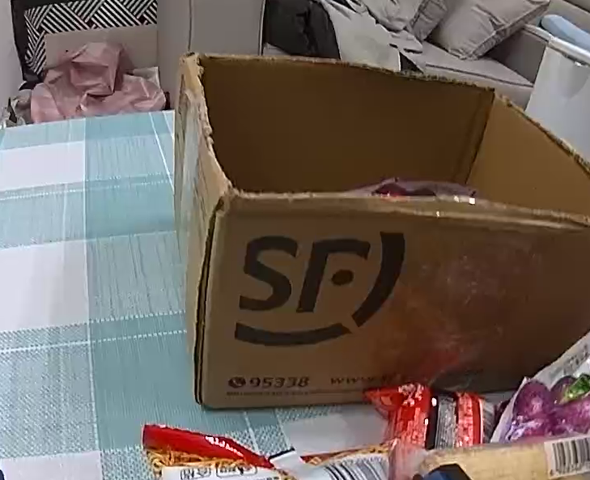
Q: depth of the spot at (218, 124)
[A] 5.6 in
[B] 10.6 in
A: B
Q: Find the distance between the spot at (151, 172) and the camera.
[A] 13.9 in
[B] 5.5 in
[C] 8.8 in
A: A
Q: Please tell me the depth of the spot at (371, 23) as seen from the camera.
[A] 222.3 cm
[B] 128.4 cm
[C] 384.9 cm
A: B
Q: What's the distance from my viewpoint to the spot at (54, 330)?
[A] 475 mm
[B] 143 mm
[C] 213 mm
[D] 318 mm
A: C
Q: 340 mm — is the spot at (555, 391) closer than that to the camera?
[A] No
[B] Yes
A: B
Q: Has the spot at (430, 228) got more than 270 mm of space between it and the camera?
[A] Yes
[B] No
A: B
